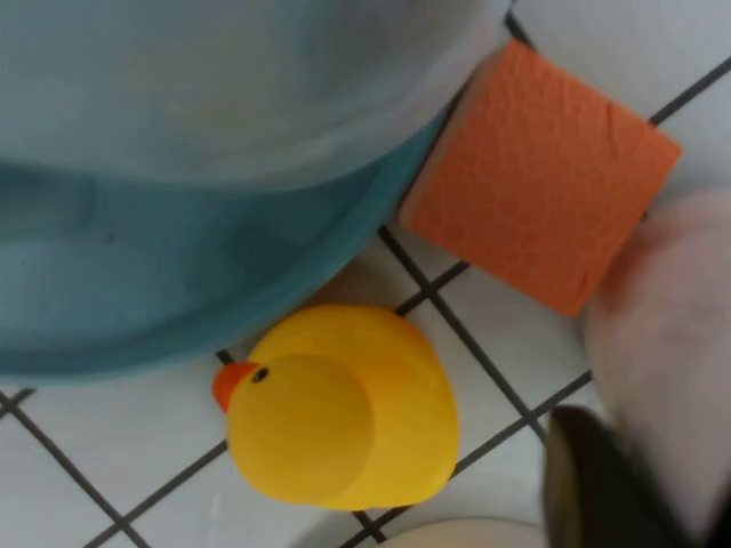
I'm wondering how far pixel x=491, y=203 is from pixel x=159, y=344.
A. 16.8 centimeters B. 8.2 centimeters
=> B
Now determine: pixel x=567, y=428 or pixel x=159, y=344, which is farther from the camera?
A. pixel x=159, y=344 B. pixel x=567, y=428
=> A
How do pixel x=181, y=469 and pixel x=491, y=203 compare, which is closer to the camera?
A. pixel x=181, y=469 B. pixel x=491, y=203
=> B
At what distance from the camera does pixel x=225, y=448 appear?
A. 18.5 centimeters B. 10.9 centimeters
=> A
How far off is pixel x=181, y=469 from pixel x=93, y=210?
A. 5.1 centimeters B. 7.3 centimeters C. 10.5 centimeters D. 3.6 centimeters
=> B
